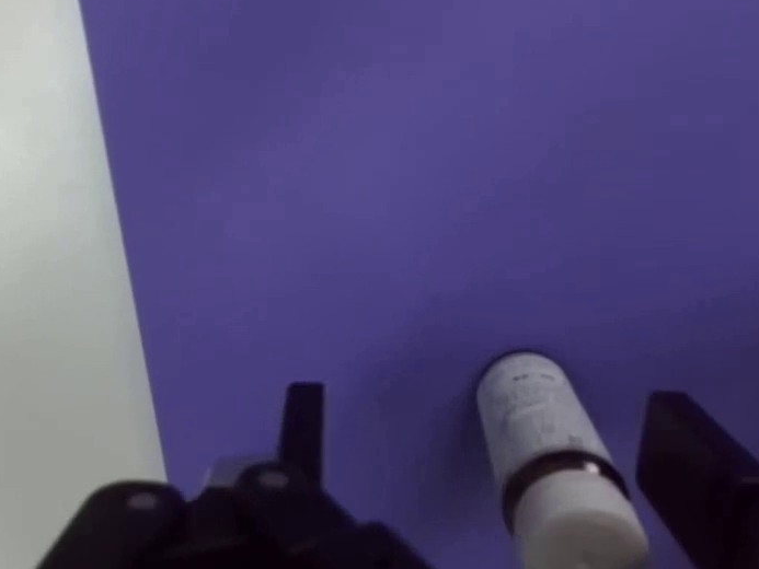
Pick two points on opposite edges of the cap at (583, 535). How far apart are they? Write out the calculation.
Physical span ≈ 2.0 cm
Edge pixels: (520, 552), (638, 521)
Apparent span = √((638 - 520)² + (552 - 521)²) = 122 px
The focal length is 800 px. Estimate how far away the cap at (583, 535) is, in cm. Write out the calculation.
Depth = focal length × physical span / apparent span = 800 × 2.0 / 122 = 13.1 cm
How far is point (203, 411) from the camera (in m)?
0.22
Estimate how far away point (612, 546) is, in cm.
13.5
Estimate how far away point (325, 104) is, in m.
0.19
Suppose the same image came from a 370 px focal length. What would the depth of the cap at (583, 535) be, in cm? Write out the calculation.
Depth = focal length × physical span / apparent span = 370 × 2.0 / 122 = 6.1 cm
